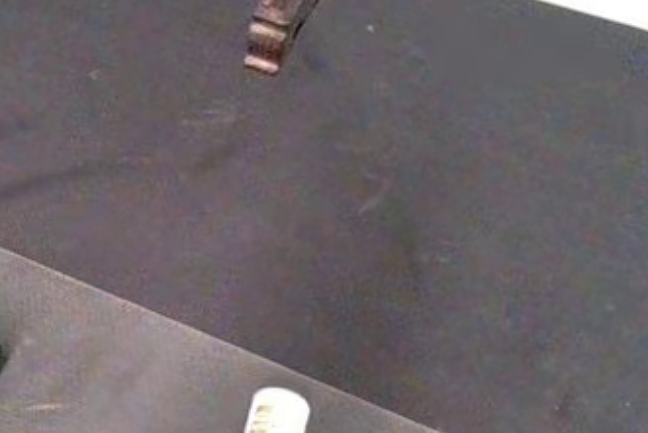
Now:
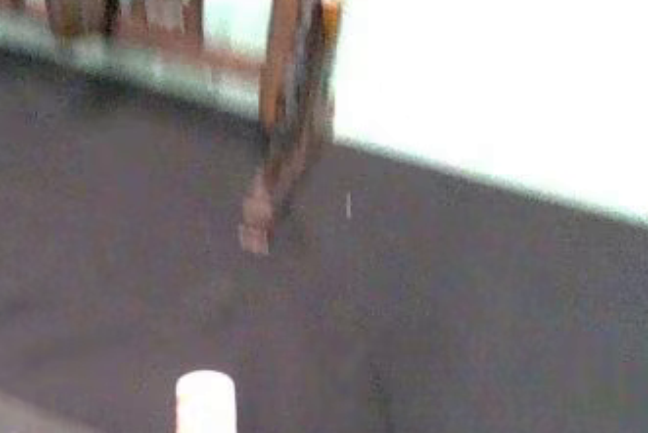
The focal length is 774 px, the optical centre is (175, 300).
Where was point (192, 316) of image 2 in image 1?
[189, 146]
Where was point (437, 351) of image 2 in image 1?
[471, 189]
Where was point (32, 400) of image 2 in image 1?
[2, 239]
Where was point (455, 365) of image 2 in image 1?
[491, 204]
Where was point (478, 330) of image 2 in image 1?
[519, 165]
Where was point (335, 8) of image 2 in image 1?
out of view
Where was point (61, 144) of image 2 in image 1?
out of view
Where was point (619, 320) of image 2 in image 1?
out of view
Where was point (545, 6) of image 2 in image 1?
out of view
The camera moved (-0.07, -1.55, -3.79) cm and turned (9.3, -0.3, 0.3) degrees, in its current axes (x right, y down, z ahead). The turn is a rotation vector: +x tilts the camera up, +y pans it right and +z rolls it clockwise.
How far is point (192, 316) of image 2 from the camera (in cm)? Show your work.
In image 1: (189, 146)
Lens distortion: small
Corrected for the turn = (189, 146) rotated by (-9.3, 0.3, -0.3) degrees = (192, 274)
Disparity in y = 274 - 316 = -42 px
Pixels from centre = 274 - 300 = -26 px
Depth = (focal length × move down - pixels from centre × move ahead) / disparity = (774 × (-1.55) - (-26) × (-3.79)) / (-42) = (-1199.7 - 98.54) / (-42) = -1298.24 / (-42) = 30.9 cm
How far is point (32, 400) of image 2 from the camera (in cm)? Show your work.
In image 1: (2, 239)
Lens distortion: small
Corrected for the turn = (2, 239) rotated by (-9.3, 0.3, -0.3) degrees = (6, 366)
Disparity in y = 366 - 400 = -34 px
Pixels from centre = 366 - 300 = 66 px
Depth = (focal length × move down - pixels from centre × move ahead) / disparity = (774 × (-1.55) - 66 × (-3.79)) / (-34) = (-1199.7 - (-250.14)) / (-34) = -949.56 / (-34) = 27.9 cm
